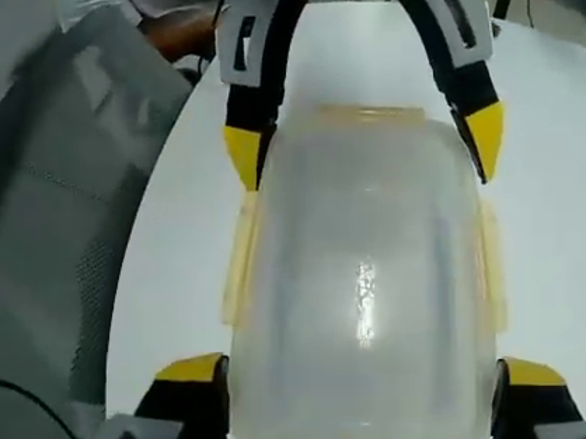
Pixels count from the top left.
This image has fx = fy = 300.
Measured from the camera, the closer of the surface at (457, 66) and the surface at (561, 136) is the surface at (457, 66).
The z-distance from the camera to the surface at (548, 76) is twenty-five centimetres.
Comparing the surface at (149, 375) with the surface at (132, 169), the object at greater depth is the surface at (132, 169).
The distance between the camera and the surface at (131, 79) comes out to twenty-six centimetres.
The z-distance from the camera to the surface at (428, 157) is fifteen centimetres.
